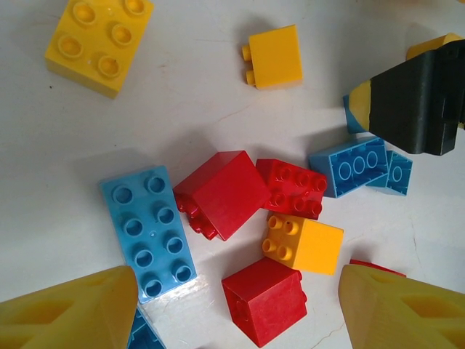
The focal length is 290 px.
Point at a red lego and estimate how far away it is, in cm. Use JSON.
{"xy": [265, 297], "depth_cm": 16.2}
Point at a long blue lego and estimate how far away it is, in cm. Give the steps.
Pixel: (139, 199)
Edge pixels: (132, 174), (171, 289)
Size in the image = sqrt((171 - 132)^2 + (289 - 174)^2) = 121 px
Actual size: about 6.1 cm
Depth = focal length * actual size / size in the image = 290 * 6.1 / 121 = 14.6 cm
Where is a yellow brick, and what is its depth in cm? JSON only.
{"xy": [299, 243], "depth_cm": 17.3}
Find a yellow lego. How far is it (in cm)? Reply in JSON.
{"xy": [96, 39], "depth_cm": 12.5}
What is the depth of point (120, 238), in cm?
13.3
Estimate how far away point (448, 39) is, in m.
0.251
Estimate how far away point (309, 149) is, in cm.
21.6
